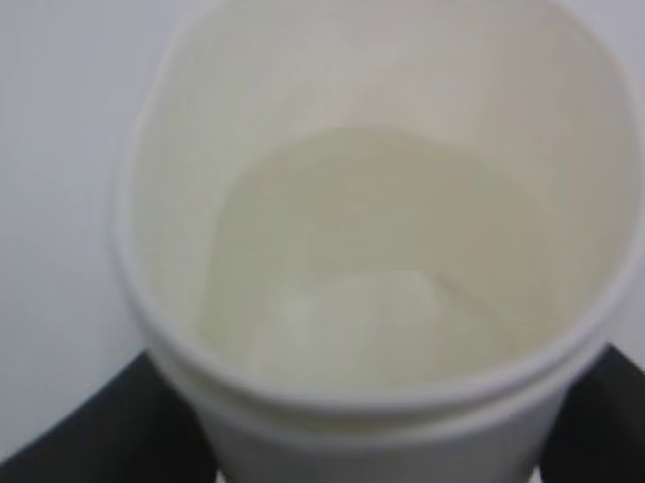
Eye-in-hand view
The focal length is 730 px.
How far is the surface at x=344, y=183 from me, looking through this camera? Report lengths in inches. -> 6 inches
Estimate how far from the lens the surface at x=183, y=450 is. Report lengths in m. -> 0.10 meters
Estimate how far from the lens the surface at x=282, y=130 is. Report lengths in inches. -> 5 inches
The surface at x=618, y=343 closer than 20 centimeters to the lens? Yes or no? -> yes
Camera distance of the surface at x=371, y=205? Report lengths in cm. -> 15 centimeters
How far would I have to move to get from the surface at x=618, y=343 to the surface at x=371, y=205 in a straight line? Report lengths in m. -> 0.06 meters
